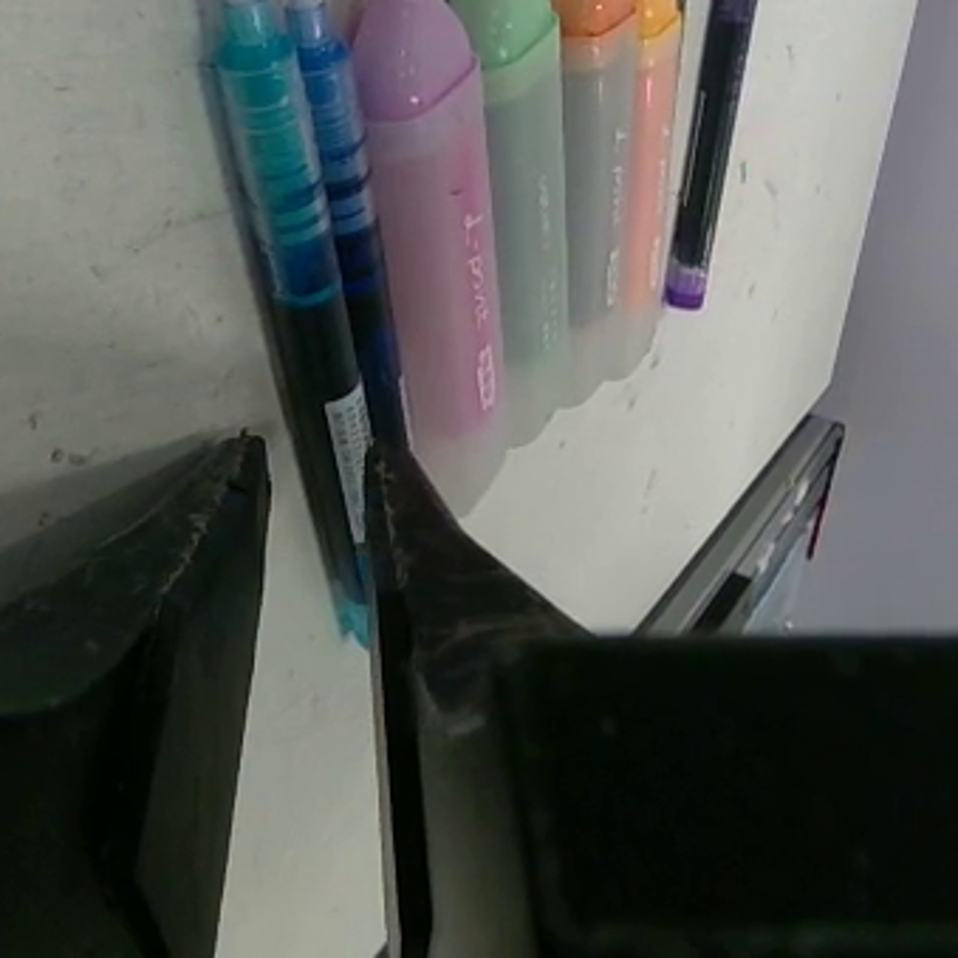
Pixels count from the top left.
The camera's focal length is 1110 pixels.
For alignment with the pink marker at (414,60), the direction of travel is right.
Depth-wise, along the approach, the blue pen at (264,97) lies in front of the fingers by 19mm.
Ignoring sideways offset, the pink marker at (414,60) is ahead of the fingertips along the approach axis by 37mm.
